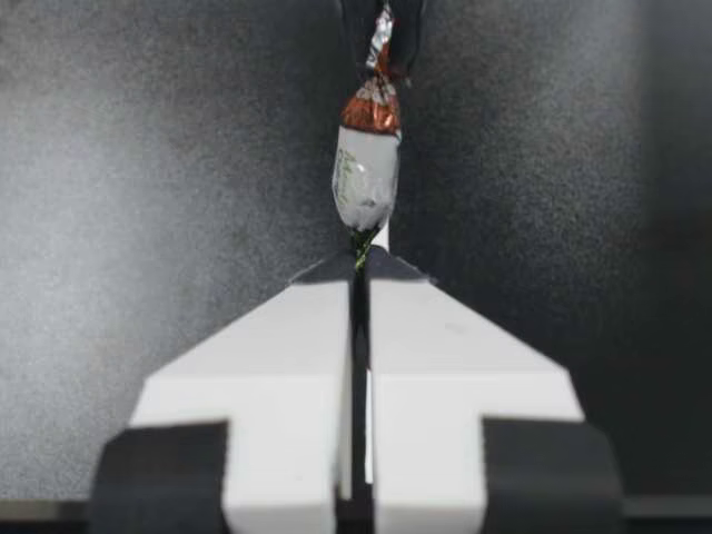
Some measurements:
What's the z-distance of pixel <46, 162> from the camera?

336 millimeters

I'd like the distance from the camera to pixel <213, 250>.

328 millimeters

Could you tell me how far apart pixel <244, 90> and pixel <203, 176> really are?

46 millimeters

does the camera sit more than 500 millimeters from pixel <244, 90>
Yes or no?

no

